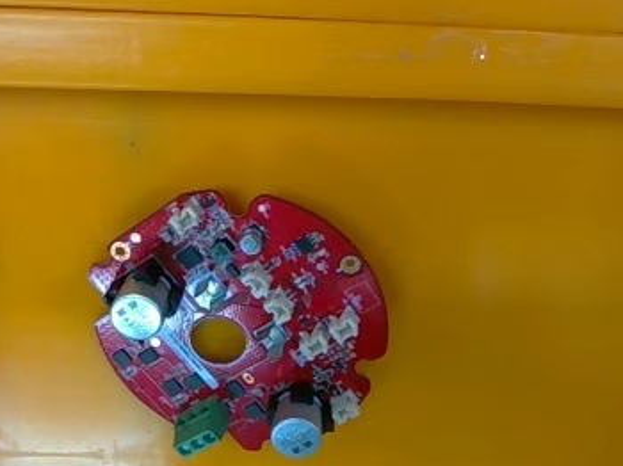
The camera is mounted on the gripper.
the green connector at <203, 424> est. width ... 1.8 centimeters
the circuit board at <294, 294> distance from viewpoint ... 21.3 centimeters
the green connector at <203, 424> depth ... 22.3 centimeters
